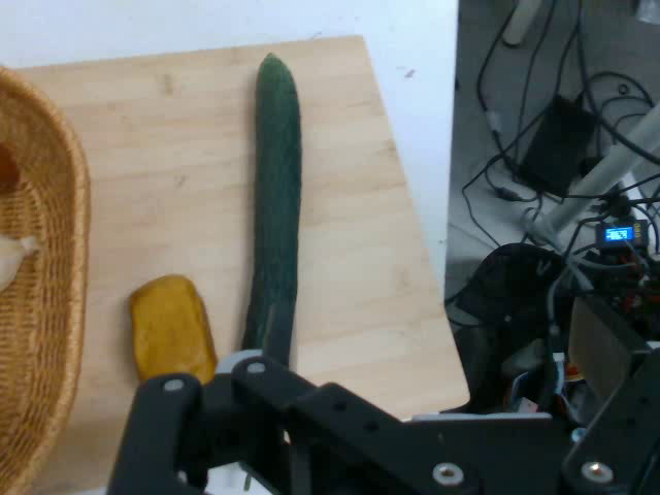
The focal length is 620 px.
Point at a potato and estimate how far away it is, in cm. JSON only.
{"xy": [170, 330], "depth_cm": 42.5}
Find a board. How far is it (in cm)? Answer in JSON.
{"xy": [351, 258], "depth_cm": 51.0}
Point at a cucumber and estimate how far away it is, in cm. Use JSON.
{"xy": [276, 196], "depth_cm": 49.1}
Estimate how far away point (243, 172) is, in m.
0.52
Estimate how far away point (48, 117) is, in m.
0.44
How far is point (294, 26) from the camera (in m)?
0.59
